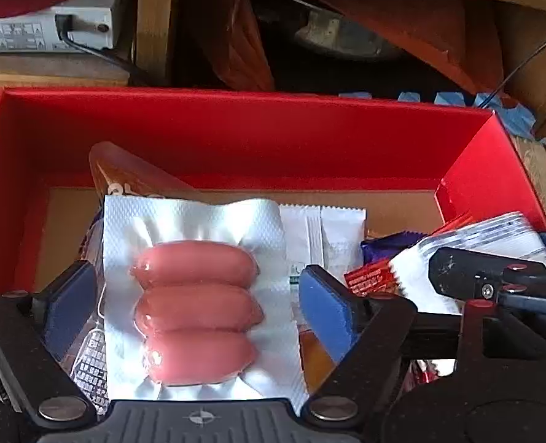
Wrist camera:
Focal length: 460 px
**Question:** Less than 51 cm between the lens and the surface at (249, 49)? (yes/no)
**Answer:** Yes.

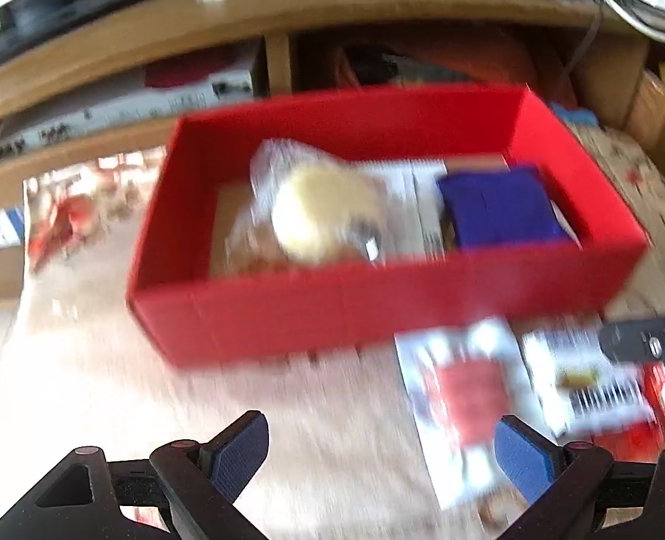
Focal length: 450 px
**Question:** Less than 30 cm between the lens and the surface at (200, 102)? (yes/no)
**Answer:** No.

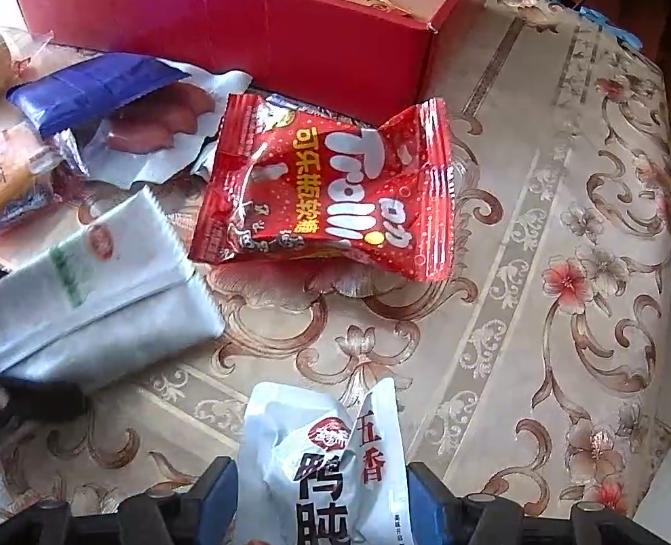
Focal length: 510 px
**Question:** Less than 50 cm between the lens and the surface at (491, 102)? (yes/no)
**Answer:** Yes.

